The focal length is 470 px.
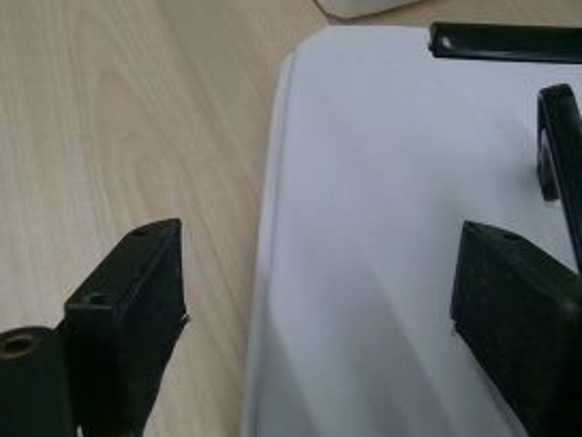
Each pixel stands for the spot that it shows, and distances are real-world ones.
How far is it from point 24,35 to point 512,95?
0.696 ft

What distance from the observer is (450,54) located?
17.0cm

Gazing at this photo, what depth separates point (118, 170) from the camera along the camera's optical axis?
0.18m

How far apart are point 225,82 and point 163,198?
0.199 feet

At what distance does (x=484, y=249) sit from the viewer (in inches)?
3.54

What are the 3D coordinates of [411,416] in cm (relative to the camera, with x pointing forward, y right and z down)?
(11.8, 3.0, 5.0)

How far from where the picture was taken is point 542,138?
110mm

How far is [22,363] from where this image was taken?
0.200ft

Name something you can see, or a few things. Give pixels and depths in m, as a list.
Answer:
- black handle (574, 193): 0.099 m
- black latch (527, 43): 0.171 m
- lid (418, 174): 0.149 m

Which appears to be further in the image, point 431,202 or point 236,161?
point 236,161

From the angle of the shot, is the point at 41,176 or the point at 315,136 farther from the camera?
the point at 41,176

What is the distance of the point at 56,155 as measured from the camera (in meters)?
0.18

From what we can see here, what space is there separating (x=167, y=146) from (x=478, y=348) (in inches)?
5.45

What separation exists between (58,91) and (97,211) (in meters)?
0.06

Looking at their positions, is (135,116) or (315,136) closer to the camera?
(315,136)

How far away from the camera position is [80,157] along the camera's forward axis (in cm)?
18.3

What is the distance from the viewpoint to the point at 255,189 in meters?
0.18

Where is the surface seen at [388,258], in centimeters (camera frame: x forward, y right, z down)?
(13.7, 2.8, 1.2)
